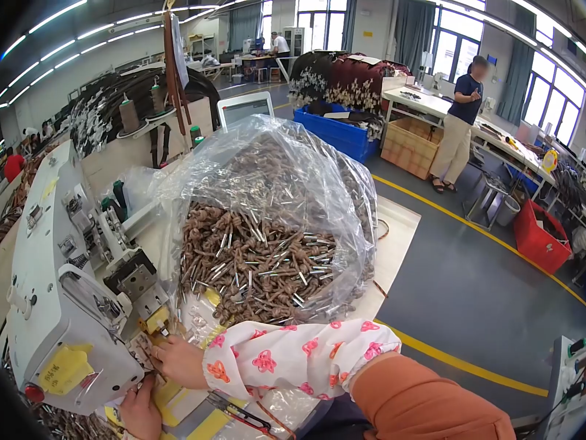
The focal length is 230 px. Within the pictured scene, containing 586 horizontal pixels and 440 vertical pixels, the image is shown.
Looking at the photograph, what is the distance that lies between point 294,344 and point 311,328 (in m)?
0.04

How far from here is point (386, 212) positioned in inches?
20.61

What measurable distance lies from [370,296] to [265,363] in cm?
22.4

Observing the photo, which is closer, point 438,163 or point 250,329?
point 250,329

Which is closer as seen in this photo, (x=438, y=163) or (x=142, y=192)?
(x=142, y=192)

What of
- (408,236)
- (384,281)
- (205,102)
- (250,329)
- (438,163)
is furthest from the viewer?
(438,163)

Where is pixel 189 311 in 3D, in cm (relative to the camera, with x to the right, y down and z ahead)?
(-18.9, 16.4, 35.1)

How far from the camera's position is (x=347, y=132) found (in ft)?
7.08

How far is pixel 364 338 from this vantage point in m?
0.23

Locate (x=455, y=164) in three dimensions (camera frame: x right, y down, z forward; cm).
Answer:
(180.1, -61.7, 198.0)

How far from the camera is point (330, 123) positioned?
2.15 m

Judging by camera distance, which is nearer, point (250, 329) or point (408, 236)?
point (250, 329)

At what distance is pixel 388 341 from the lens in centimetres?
23.4

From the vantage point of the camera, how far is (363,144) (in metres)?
2.16

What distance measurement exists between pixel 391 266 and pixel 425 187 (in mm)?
2397

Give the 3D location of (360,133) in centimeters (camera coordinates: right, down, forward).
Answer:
(66.4, -86.5, 205.0)

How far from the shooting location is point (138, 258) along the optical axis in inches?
12.91

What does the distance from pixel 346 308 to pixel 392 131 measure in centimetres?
250.0

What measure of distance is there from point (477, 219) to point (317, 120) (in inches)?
82.77

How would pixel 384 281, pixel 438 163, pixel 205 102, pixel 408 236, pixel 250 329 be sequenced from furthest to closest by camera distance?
pixel 438 163, pixel 205 102, pixel 408 236, pixel 384 281, pixel 250 329

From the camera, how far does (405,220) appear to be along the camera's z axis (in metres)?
0.51

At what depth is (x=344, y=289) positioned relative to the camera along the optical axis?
1.149 ft

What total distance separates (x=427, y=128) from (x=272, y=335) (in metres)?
3.50
